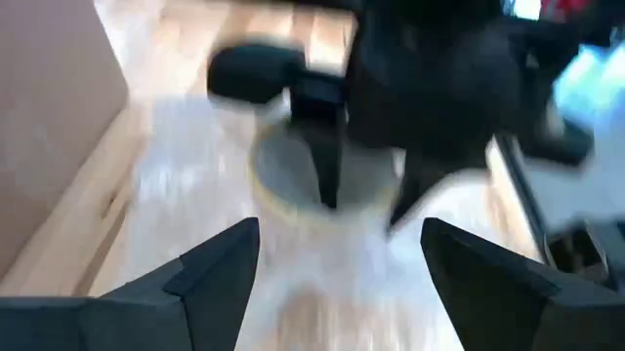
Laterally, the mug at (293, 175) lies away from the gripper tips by 1.3in left.
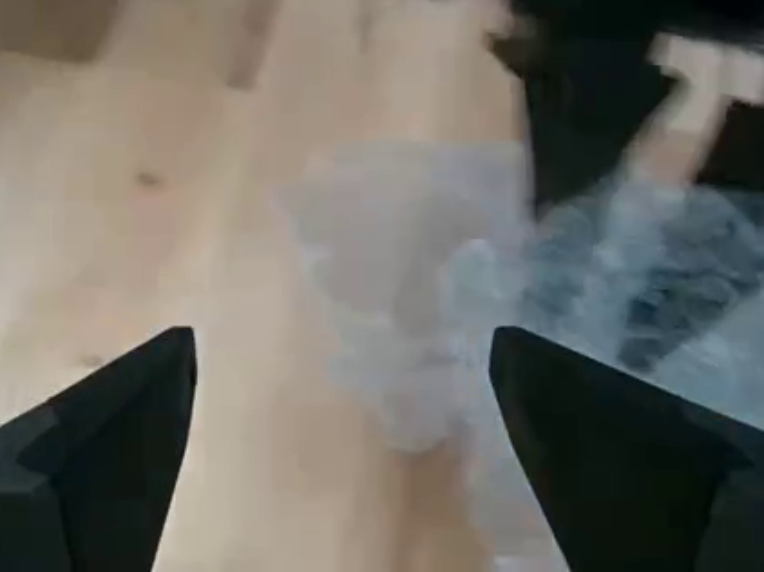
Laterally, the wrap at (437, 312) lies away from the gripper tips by 2.1in right.
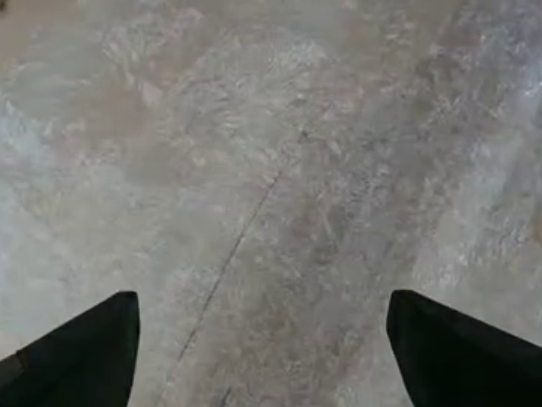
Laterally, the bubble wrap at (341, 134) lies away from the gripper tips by 1.4in right.
